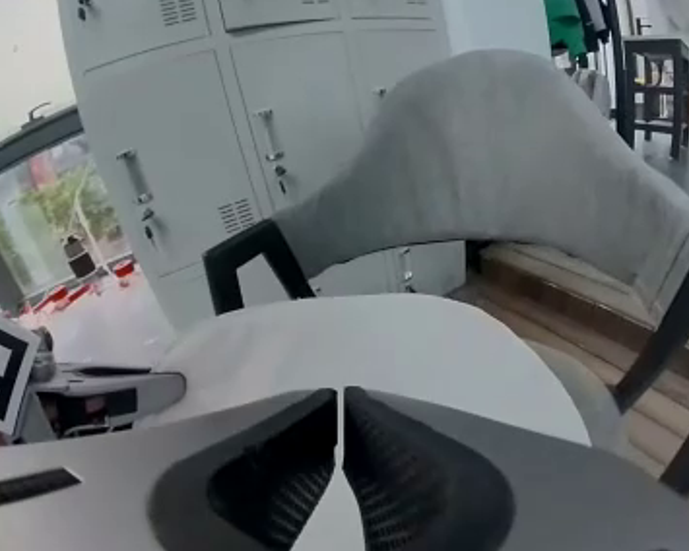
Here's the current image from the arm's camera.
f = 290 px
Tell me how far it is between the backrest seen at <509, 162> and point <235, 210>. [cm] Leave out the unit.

53.9

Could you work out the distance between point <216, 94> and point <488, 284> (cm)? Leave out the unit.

103.4

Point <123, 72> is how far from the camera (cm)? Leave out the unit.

40.4

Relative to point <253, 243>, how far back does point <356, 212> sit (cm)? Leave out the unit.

7.7

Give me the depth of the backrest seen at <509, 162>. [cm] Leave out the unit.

34.7

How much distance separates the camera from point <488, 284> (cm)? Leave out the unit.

102.9

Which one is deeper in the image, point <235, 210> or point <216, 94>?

point <235, 210>

